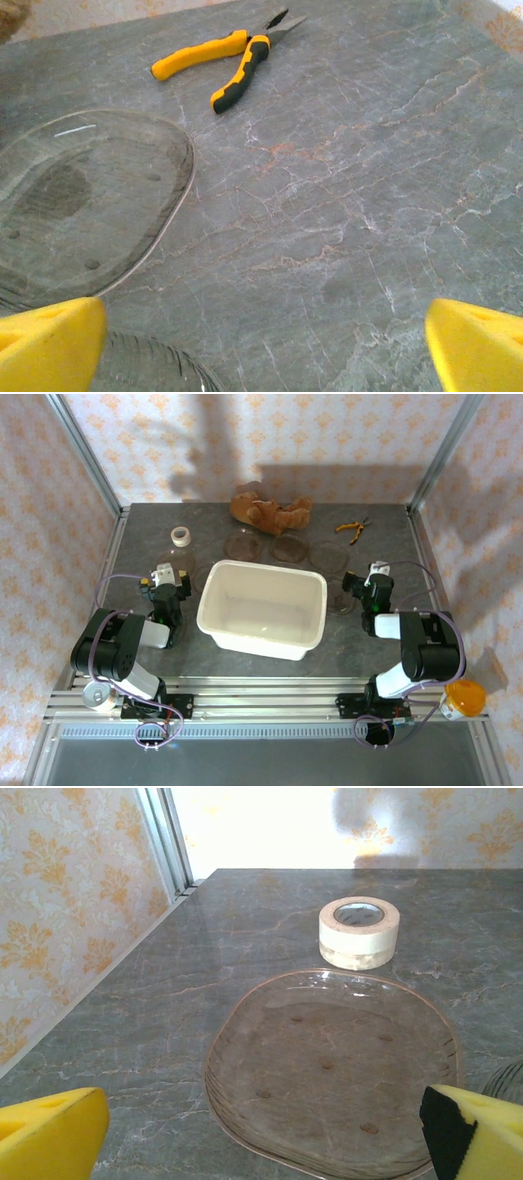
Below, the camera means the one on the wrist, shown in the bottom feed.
> How far must I push the gripper forward so the fingertips line up with the tape roll at <358, 932>? (in mm) Roughly is fine. Format: JSON
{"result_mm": 181}
> Give me the side offset to the tape roll at <358, 932>, measured from the fingertips. (in mm) Roughly is fine. Format: JSON Use signs: + is left.
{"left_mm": -77}
